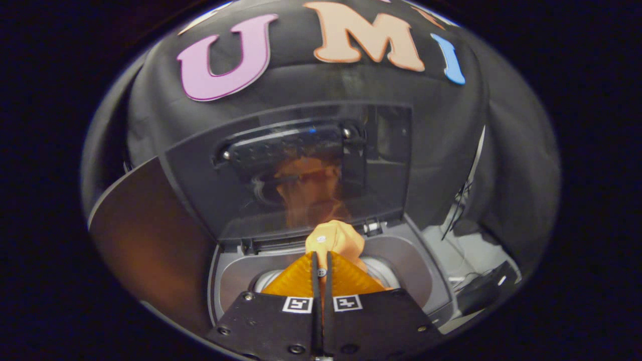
How far into the scene is the washing machine seen at (401, 260), counting from the camera? (Unit: cm)
23.2 cm
I'd like the distance from the camera to the surface at (374, 296). (Unit: cm)
6.1 cm
Given the surface at (436, 129) and the surface at (217, 140), return the one farther from the camera.
the surface at (436, 129)
depth from camera for the surface at (443, 89)
(Unit: cm)
35.2 cm
what is distance of the surface at (241, 280) to the camera
(Unit: cm)
20.8 cm
How far is the surface at (267, 237) from where the picture was taken? (Unit: cm)
24.9 cm
